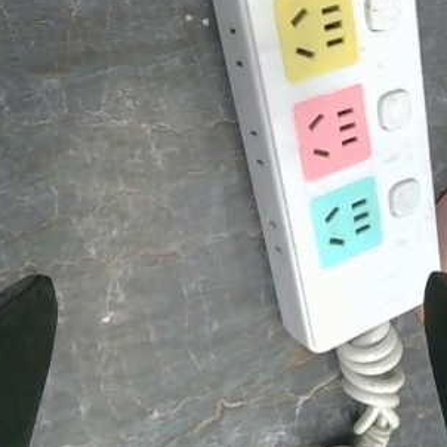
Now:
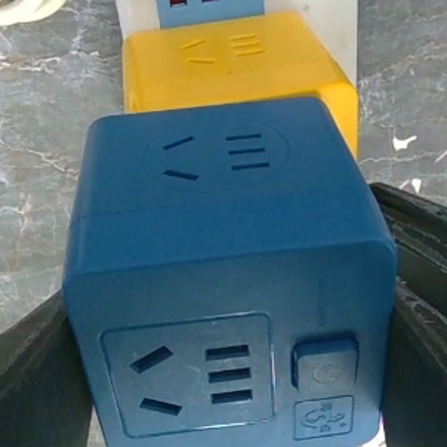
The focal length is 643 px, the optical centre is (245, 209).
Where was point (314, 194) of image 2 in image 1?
out of view
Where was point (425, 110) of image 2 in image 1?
out of view
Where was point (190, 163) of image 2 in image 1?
out of view
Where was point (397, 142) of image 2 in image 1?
out of view
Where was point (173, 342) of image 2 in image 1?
out of view
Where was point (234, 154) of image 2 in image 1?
out of view
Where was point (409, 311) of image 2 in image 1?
on the gripper
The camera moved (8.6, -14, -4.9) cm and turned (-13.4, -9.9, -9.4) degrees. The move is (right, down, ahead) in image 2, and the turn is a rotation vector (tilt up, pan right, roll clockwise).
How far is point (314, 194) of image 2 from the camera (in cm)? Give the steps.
In image 1: out of view, so can't triangulate
Estimated depth ≈ 12.0 cm
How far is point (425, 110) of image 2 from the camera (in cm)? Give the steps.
In image 1: out of view, so can't triangulate
Estimated depth ≈ 27.6 cm
